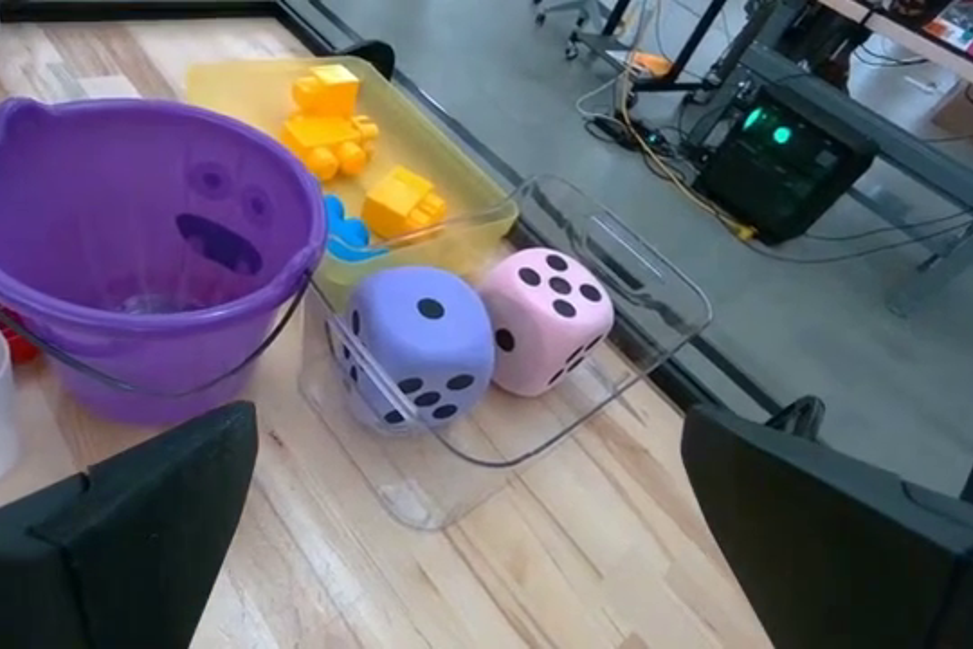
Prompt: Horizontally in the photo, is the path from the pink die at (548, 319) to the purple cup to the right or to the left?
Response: left

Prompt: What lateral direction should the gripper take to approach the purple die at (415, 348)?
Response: left

